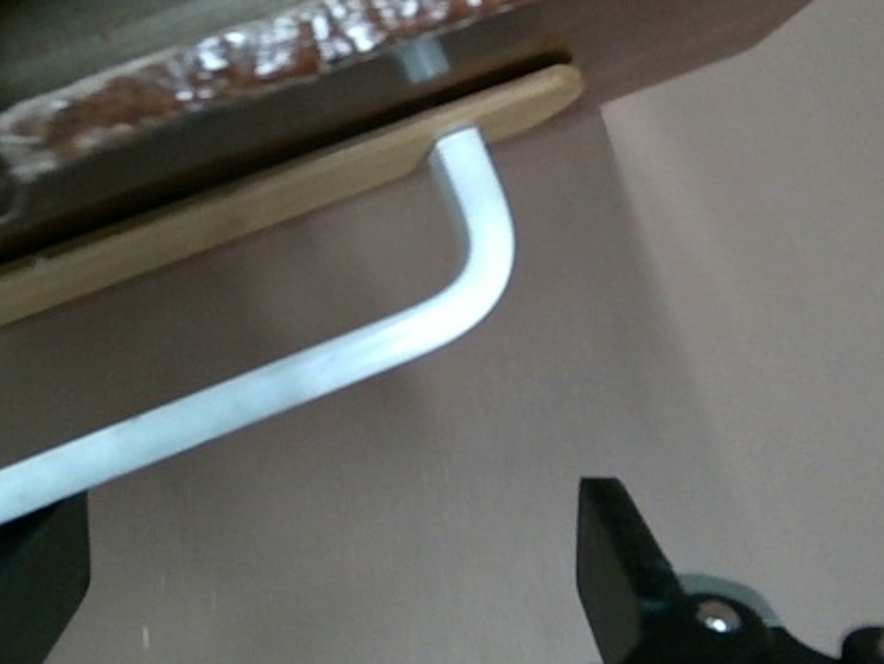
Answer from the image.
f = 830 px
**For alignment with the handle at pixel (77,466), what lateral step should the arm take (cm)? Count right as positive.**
-3.5

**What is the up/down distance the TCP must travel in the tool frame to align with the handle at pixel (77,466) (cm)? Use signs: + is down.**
-2.8

